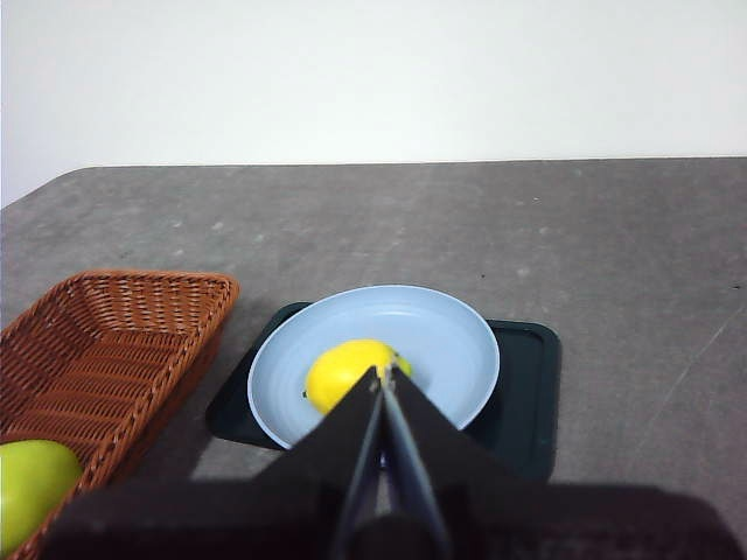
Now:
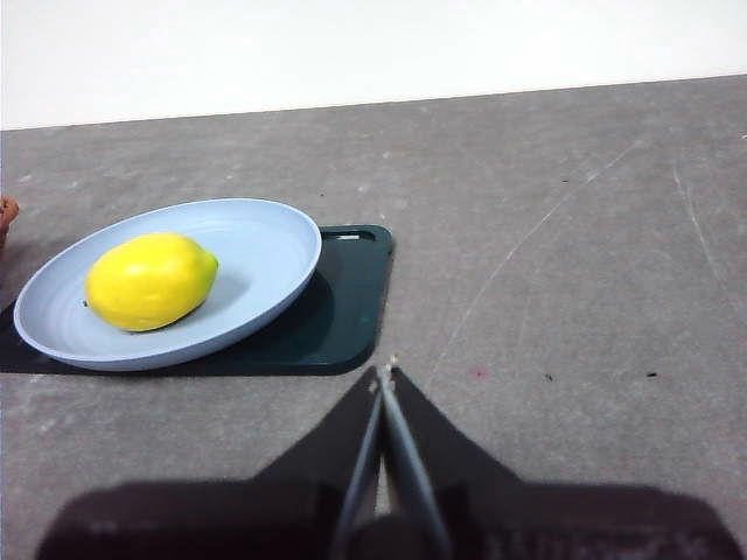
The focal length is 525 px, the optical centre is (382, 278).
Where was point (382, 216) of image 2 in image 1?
[544, 309]
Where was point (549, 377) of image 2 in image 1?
hidden
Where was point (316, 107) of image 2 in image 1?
[468, 161]
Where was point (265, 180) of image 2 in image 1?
[427, 251]
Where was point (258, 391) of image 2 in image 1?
hidden
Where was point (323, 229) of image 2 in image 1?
[491, 323]
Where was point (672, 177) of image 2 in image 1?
out of view
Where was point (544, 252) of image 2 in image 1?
[717, 380]
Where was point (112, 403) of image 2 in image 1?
hidden
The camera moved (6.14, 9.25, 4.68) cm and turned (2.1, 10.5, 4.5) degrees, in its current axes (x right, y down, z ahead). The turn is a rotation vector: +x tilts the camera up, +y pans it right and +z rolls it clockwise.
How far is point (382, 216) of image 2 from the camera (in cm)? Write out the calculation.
Match in image 1: (544, 309)
Lens distortion: small
With the camera's turn undone = (544, 309) rotated by (-2.1, -10.5, -4.5) degrees = (446, 318)
Shift in y = 318 - 216 = 102 px
Pixels from centre = 318 - 278 = 40 px
Depth = (focal length * move down - pixels from centre * move ahead) / shift = (525 * 9.25 - 40 * 4.68) / 102 = (4856.25 - 187.2) / 102 = 4669.05 / 102 = 45.8 cm
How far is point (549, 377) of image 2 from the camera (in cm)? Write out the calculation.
Match in image 1: hidden, so can't triangulate
Depth by eye: about 28.4 cm
